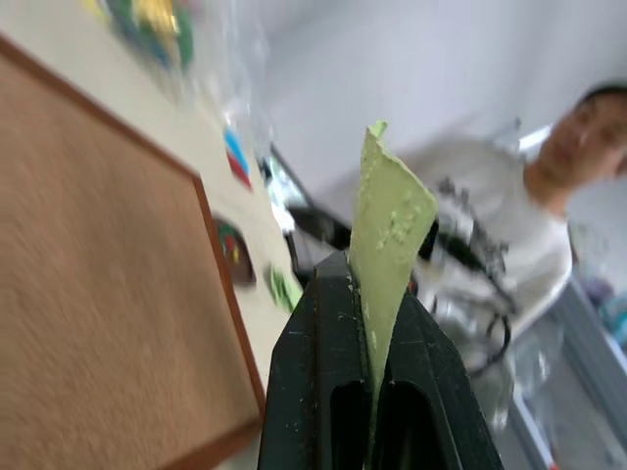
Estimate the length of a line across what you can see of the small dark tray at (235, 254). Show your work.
True size: about 8.8 cm
Edge pixels: (225, 221), (246, 286)
Size in pixels = sqrt((246 - 225)^2 + (286 - 221)^2) = 68 px
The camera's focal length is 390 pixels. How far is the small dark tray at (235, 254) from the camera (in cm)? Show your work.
Distance from the camera = focal length * true size / size in pixels = 390 * 8.8 / 68 = 50.5 cm
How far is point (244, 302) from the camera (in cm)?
46.2
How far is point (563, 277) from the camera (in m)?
0.912
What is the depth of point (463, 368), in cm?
6.3
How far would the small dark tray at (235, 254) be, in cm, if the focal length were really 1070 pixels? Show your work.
Distance from the camera = focal length * true size / size in pixels = 1070 * 8.8 / 68 = 138.5 cm
